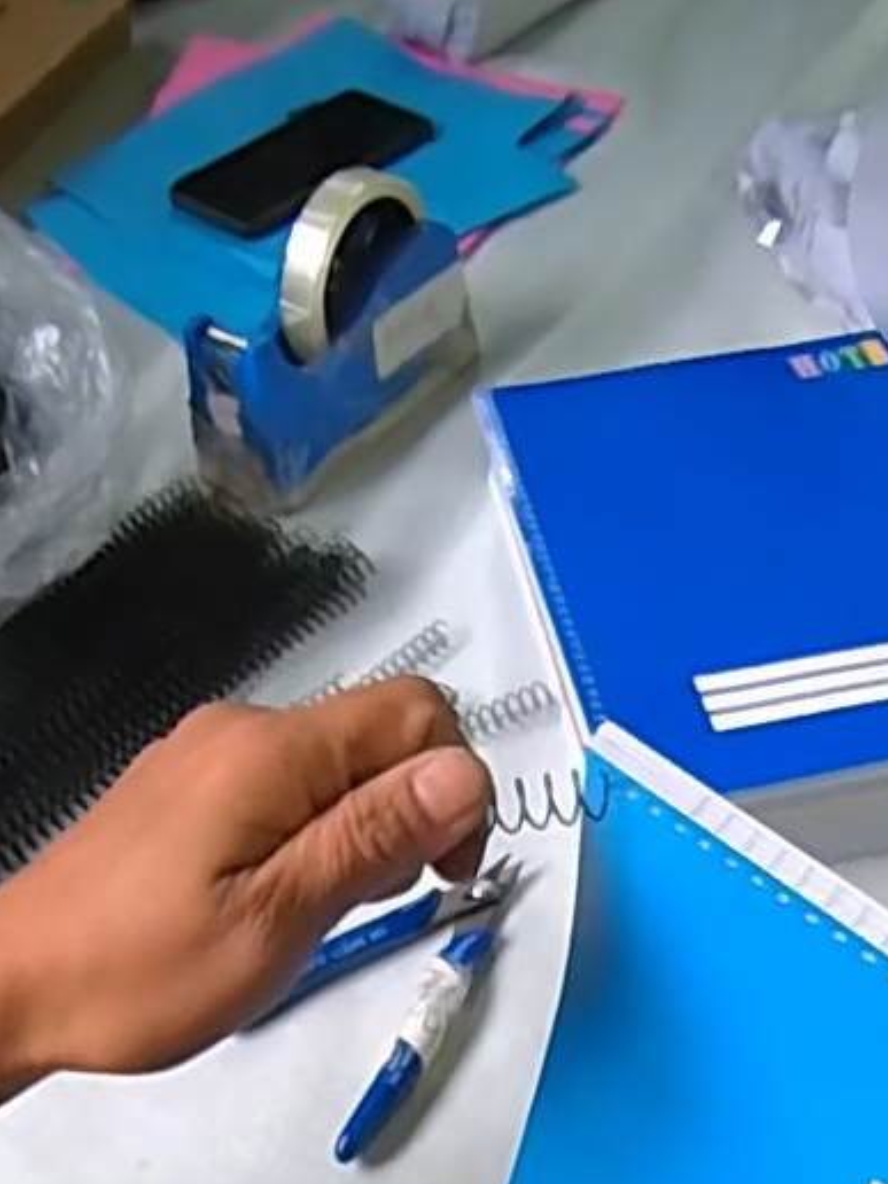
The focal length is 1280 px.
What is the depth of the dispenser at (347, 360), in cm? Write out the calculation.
Opposite edges: (198, 459), (452, 234)
Physical size across the view ≈ 16.3 cm
Apparent size = √((452 − 198)² + (459 − 234)²) = 339 px
Distance from the camera = focal length × physical size / apparent size = 1280 × 16.3 / 339 = 61.5 cm
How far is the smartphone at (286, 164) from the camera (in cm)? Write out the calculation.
Opposite edges: (200, 220), (400, 105)
Physical size across the view ≈ 14.8 cm
Apparent size = √((400 − 200)² + (220 − 105)²) = 231 px
Distance from the camera = focal length × physical size / apparent size = 1280 × 14.8 / 231 = 82.0 cm
